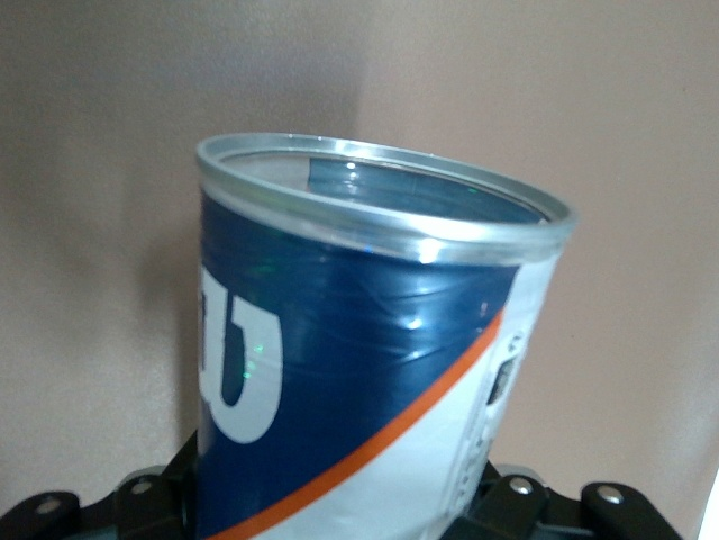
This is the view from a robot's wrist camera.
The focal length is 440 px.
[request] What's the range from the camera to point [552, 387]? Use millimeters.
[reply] 260
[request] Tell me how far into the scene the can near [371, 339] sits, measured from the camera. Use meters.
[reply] 0.08
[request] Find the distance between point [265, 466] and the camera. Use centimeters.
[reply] 9
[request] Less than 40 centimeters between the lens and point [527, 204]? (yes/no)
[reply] yes
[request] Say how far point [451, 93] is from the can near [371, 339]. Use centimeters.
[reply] 15
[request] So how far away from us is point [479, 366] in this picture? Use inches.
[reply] 4
